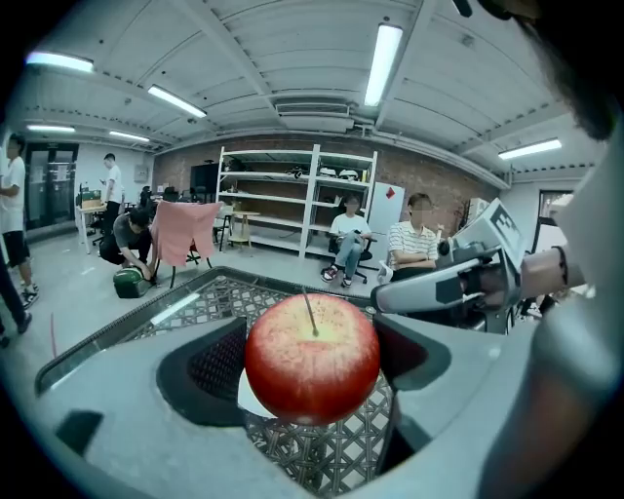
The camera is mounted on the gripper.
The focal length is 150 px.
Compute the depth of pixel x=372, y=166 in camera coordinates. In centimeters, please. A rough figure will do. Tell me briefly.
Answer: The camera sees pixel x=372, y=166 at a depth of 218cm.
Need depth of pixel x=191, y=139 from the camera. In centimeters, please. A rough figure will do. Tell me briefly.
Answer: Pixel x=191, y=139 lies at roughly 316cm from the camera.
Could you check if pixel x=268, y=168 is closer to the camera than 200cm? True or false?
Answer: false
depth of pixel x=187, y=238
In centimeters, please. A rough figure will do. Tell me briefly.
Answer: Pixel x=187, y=238 is at a depth of 110cm.
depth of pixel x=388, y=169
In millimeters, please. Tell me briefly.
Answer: The range from the camera to pixel x=388, y=169 is 2741mm.
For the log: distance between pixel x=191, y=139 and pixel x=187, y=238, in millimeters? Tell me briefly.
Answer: The segment joining pixel x=191, y=139 and pixel x=187, y=238 has a length of 4584mm.
